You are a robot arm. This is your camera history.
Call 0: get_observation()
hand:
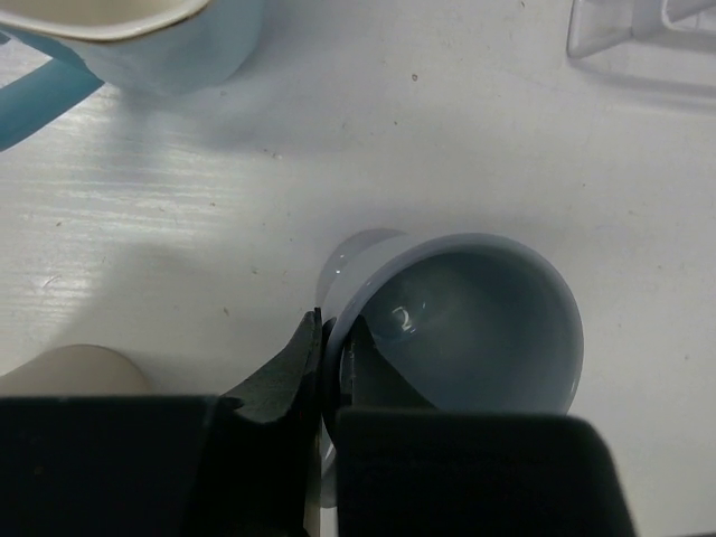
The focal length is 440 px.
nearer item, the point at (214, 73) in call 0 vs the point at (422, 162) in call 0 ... point at (214, 73) in call 0
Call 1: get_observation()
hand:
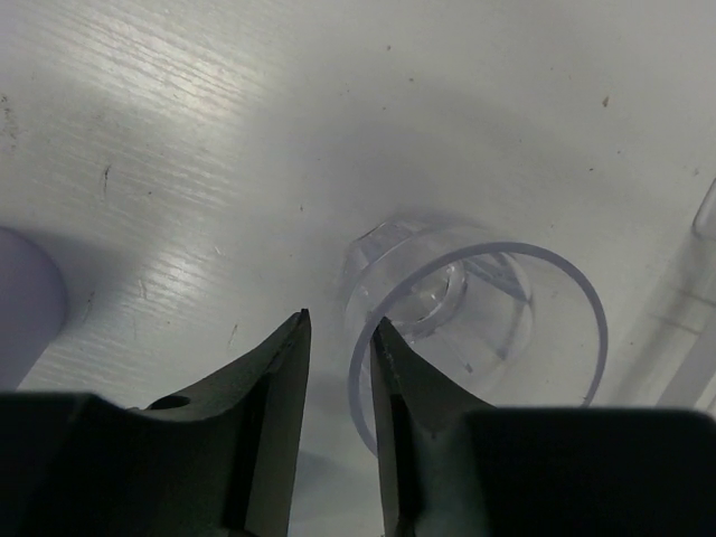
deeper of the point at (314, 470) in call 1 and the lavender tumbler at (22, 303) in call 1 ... point at (314, 470) in call 1
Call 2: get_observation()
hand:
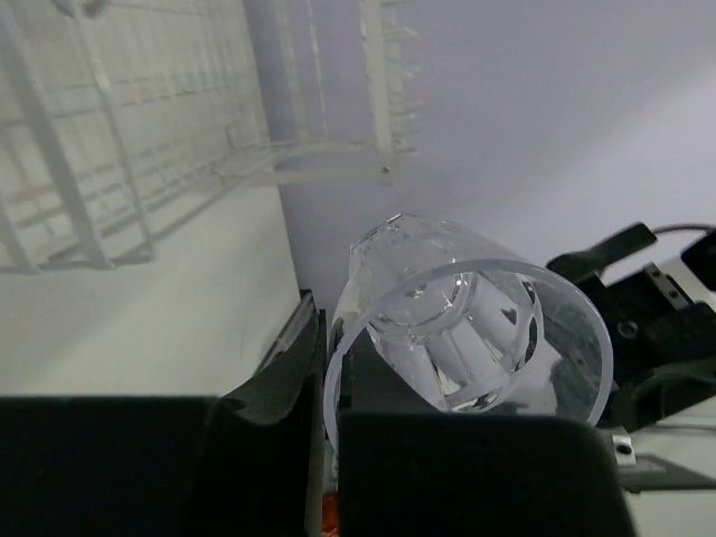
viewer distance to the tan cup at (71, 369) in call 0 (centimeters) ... 17.3
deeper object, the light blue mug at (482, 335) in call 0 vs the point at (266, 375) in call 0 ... light blue mug at (482, 335) in call 0
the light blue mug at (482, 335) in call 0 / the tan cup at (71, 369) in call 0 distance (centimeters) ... 16.5
